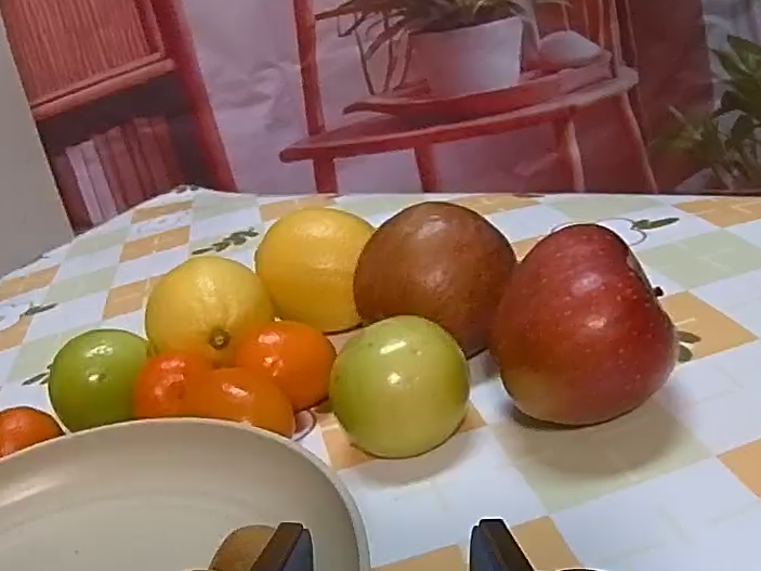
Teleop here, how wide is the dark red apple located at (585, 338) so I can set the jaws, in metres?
0.055
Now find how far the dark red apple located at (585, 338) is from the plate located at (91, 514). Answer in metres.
0.175
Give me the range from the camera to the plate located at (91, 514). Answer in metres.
0.266
